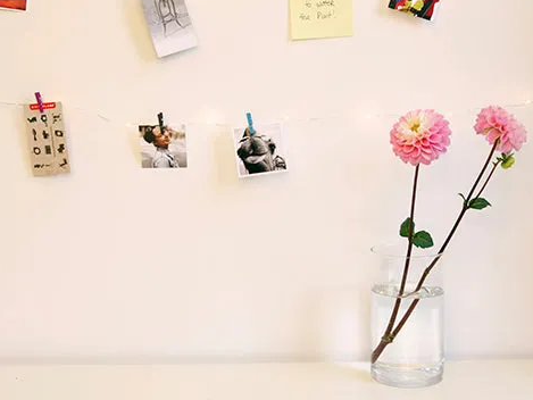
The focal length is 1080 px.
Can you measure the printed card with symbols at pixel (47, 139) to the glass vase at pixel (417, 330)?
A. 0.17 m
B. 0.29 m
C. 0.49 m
C
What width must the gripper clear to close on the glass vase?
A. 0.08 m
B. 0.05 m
A
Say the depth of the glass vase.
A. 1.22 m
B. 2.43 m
A
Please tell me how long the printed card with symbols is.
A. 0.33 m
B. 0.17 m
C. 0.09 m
C
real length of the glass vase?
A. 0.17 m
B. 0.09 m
A
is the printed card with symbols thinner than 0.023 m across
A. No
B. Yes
A
